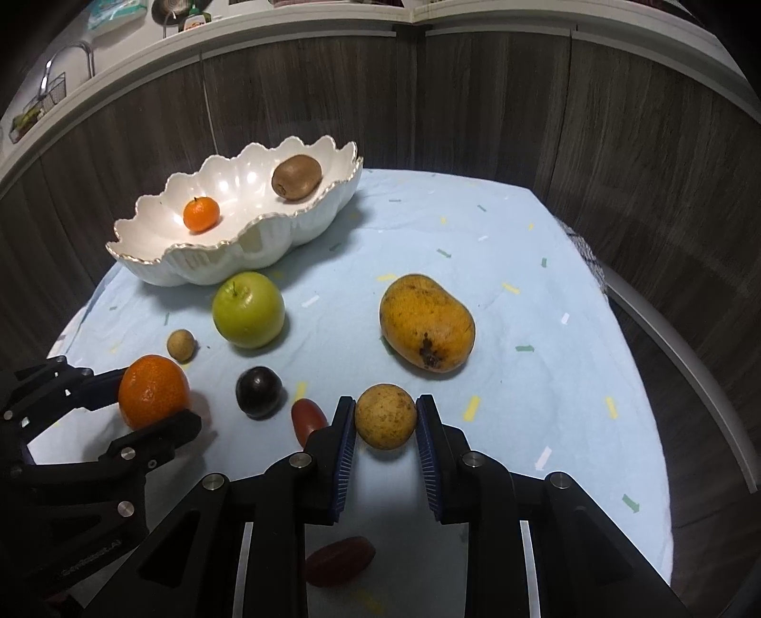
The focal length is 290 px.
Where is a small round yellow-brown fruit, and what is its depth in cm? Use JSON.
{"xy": [385, 416], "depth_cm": 10.6}
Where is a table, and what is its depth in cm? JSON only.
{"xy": [547, 284], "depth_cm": 21.4}
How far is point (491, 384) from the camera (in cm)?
15.8
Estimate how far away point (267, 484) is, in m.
0.066
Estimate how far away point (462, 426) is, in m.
0.143
